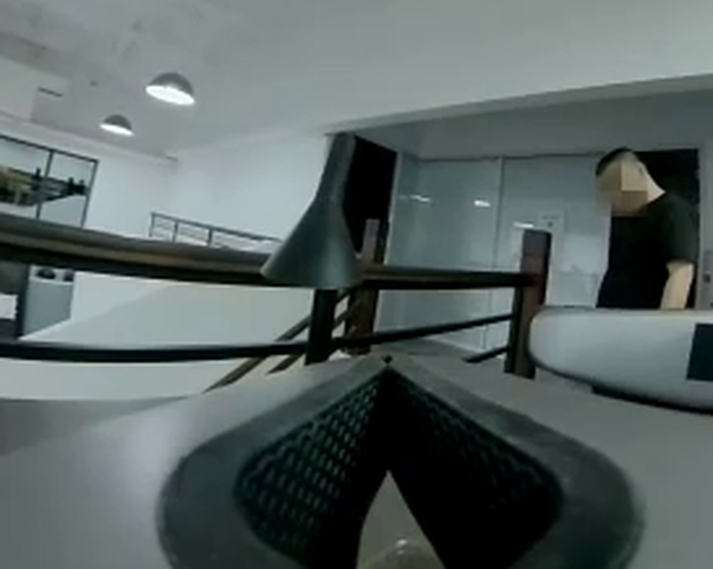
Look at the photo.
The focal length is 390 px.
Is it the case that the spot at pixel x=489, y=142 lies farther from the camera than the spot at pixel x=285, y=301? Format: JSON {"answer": true}
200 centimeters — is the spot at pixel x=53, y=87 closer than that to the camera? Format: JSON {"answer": false}
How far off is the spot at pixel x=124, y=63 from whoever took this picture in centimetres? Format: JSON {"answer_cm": 502}
